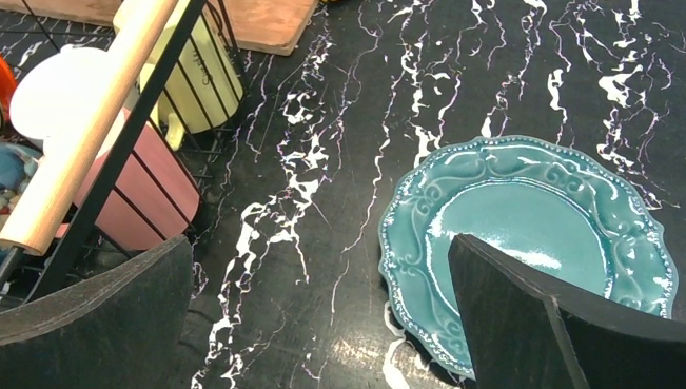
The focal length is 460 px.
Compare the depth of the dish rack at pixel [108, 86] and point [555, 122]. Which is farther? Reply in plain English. That's point [555, 122].
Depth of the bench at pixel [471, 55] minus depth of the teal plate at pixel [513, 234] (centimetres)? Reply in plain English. The gap is 11.1 centimetres.
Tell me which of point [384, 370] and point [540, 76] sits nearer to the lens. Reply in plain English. Should be point [384, 370].
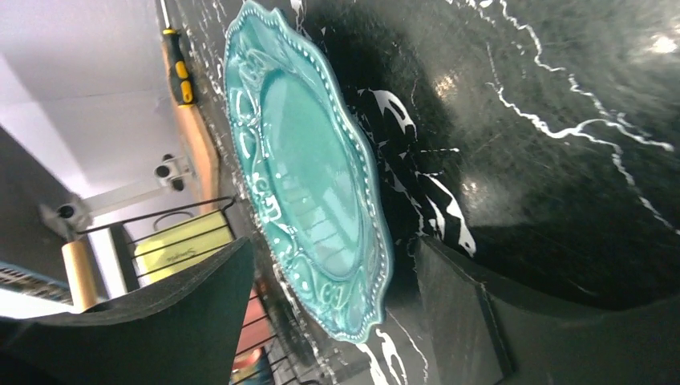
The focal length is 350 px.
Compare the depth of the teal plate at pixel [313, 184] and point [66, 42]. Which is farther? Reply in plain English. That's point [66, 42].
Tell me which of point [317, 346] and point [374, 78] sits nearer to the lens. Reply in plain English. Should be point [374, 78].
